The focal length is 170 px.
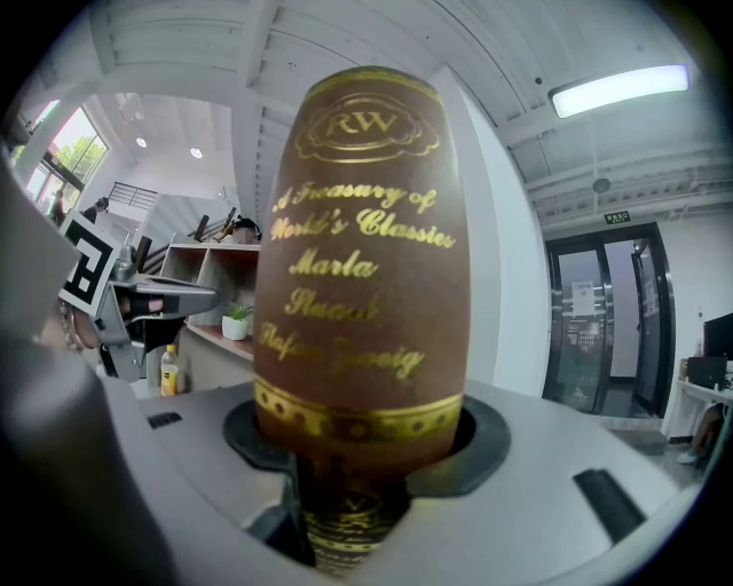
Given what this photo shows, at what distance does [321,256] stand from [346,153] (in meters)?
0.054

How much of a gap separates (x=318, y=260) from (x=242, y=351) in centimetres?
33.6

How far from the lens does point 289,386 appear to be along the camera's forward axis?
2.65 inches

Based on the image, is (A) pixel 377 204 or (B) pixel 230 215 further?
(B) pixel 230 215

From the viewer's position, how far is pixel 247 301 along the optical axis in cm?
44.7

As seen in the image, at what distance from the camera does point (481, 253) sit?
33.9 centimetres

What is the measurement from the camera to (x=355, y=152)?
0.071 m

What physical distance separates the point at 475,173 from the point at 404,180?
0.506m

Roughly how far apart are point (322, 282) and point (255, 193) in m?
3.461

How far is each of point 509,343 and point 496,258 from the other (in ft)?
0.717

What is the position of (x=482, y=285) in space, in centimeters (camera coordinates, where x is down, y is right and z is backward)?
(-0.6, 24.2, -32.2)

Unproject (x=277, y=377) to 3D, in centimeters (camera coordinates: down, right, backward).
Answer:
(4.1, -4.2, -7.0)

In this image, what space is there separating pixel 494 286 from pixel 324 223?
359 mm

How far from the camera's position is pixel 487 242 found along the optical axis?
1.089 feet

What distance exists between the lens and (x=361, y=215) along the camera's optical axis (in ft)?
0.222

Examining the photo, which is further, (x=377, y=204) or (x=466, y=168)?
(x=466, y=168)

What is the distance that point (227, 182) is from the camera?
12.077 ft

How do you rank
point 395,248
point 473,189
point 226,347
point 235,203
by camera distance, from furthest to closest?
point 235,203 → point 473,189 → point 226,347 → point 395,248

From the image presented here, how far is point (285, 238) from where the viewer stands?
0.075 meters

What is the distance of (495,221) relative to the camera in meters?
0.324

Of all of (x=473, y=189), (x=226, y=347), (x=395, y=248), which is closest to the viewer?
(x=395, y=248)

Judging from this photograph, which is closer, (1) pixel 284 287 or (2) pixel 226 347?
(1) pixel 284 287

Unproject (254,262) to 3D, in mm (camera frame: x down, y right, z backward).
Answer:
(-73, -314, -432)
